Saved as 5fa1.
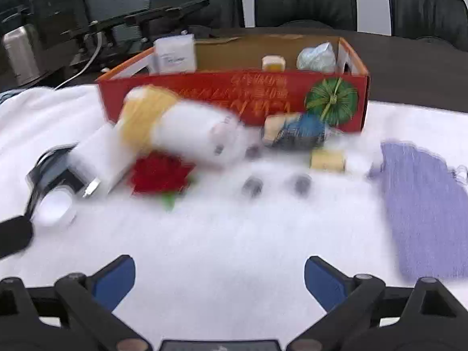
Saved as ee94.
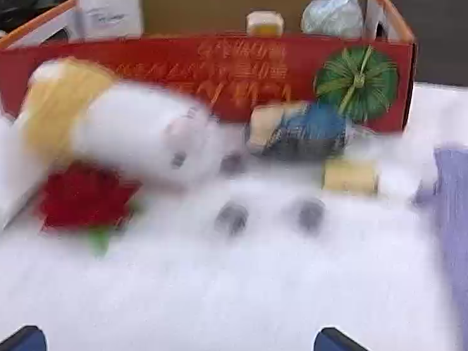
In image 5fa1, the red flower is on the left.
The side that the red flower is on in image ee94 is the left.
